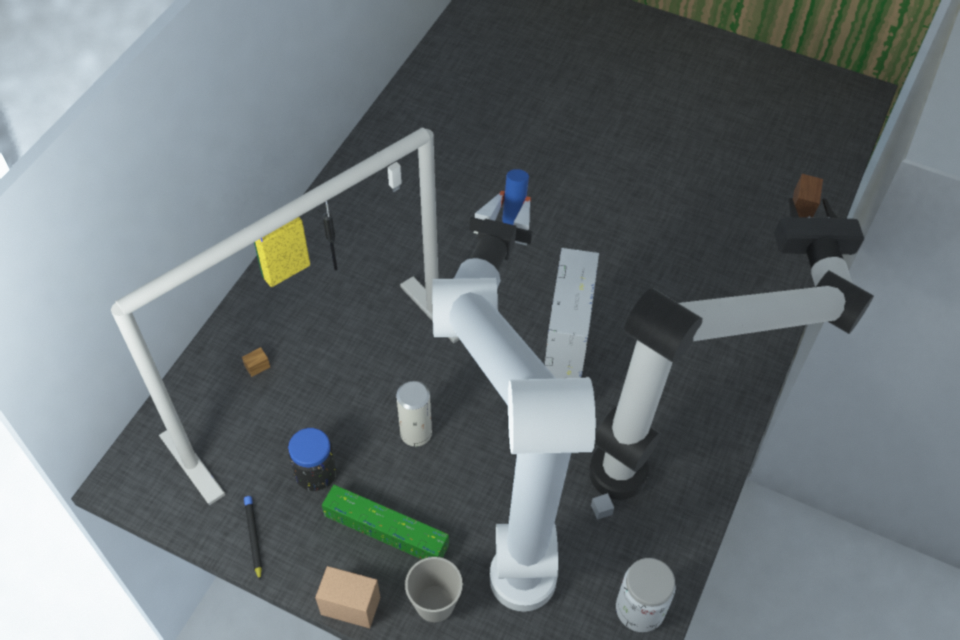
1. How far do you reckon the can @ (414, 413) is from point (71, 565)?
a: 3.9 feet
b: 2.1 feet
a
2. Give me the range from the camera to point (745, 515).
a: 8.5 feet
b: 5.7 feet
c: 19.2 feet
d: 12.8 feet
a
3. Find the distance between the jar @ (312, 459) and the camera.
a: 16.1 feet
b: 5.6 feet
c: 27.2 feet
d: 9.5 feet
b
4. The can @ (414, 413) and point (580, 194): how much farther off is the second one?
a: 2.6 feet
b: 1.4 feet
b
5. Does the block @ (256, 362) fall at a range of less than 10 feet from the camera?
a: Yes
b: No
a
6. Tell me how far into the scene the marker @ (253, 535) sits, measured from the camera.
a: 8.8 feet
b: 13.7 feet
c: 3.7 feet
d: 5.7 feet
d
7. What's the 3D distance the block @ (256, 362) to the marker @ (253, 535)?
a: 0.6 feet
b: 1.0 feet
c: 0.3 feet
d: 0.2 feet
b
